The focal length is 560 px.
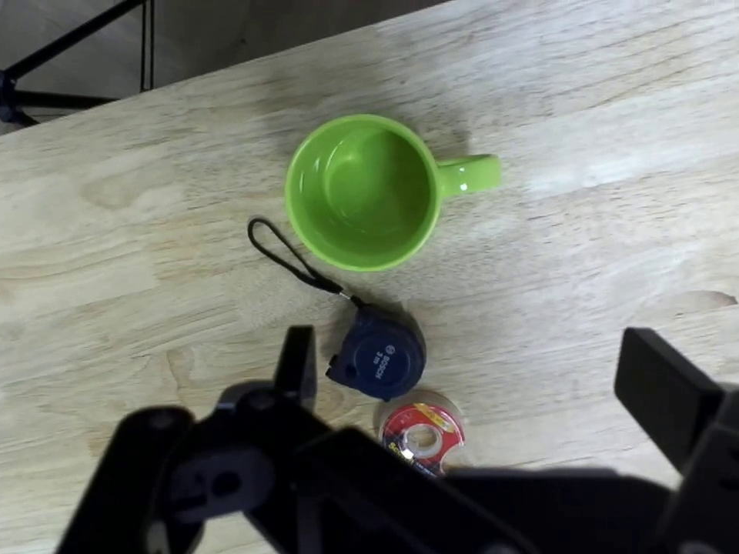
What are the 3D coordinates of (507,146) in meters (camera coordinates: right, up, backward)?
(0.093, 0.088, -0.384)

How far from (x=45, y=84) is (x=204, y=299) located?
915mm

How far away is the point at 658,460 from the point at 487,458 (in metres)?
0.126

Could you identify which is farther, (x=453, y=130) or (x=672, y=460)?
(x=453, y=130)

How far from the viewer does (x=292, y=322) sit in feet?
1.419

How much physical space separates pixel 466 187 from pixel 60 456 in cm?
41.8

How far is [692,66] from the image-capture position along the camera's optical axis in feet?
1.179

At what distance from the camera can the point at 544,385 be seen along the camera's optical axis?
1.388 feet

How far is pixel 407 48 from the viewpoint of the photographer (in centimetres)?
37.5

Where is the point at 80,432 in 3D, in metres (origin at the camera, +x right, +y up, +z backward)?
(-0.247, -0.132, -0.479)

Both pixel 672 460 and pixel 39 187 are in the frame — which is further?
pixel 39 187

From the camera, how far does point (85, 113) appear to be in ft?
1.343

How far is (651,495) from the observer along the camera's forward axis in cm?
9.2

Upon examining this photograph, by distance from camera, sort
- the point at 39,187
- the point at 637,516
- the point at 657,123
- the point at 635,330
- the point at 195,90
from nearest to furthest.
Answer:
the point at 637,516 < the point at 635,330 < the point at 657,123 < the point at 195,90 < the point at 39,187

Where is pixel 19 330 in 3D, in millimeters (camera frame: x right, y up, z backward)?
(-287, -44, -460)

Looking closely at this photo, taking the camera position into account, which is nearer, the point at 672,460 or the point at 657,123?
the point at 672,460

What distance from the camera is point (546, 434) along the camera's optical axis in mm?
433

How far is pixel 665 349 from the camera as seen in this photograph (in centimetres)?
14.0

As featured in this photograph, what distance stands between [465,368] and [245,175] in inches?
8.54

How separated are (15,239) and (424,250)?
1.048 feet

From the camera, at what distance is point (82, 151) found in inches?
16.41

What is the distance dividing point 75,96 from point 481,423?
759 millimetres

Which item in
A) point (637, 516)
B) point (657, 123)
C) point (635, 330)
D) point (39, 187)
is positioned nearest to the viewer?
point (637, 516)
